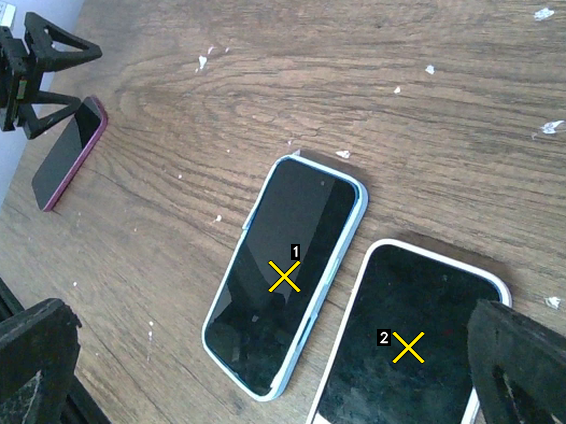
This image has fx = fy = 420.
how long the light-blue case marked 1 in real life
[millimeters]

152

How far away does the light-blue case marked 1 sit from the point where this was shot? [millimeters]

270

